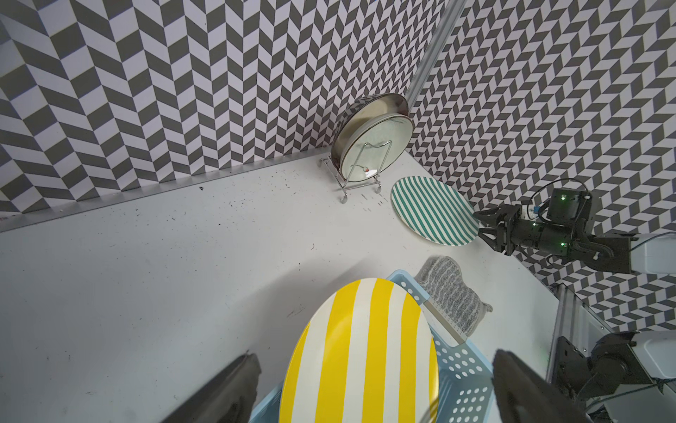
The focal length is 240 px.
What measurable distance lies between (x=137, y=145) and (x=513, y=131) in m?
0.79

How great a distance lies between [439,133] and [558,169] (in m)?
0.31

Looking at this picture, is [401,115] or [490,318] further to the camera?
[490,318]

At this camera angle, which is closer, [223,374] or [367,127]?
[223,374]

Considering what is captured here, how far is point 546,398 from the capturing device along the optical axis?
67 mm

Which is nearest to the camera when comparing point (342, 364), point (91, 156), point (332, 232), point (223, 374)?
point (223, 374)

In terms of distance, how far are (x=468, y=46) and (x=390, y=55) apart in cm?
21.5

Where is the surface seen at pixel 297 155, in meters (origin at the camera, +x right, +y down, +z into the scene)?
(-0.147, -0.163, 0.583)

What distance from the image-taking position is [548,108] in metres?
0.56

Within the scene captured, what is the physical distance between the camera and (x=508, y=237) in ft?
1.71

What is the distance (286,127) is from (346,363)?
0.44 metres

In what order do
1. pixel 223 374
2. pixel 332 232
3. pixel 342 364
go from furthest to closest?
1. pixel 332 232
2. pixel 342 364
3. pixel 223 374

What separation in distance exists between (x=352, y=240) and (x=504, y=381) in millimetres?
416

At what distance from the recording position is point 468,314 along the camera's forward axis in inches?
19.19

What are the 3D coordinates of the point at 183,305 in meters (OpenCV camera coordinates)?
(-0.237, 0.101, 0.321)

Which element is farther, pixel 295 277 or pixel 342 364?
pixel 295 277

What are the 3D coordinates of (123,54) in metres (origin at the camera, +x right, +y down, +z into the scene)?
(-0.273, -0.187, 0.277)

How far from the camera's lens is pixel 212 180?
0.45 m

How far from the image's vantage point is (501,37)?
56.3 cm

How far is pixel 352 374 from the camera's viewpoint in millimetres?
268

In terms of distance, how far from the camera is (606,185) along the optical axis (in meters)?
0.54

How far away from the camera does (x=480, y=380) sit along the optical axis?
0.34 m

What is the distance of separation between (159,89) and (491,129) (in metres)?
0.72
